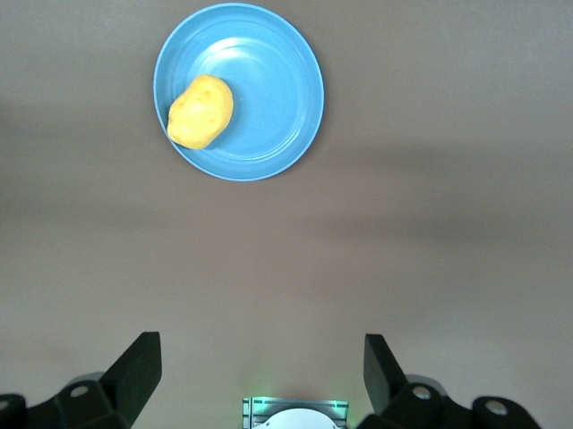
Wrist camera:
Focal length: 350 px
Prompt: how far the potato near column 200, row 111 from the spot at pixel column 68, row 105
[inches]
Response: 7.2 inches

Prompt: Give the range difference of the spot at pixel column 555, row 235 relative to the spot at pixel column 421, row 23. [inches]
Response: 4.0 inches

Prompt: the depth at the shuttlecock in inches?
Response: This image doesn't seem to have a shuttlecock in it.

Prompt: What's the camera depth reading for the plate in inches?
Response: 16.5 inches

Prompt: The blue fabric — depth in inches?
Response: I don't see any blue fabric in this image.

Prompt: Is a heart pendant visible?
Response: no

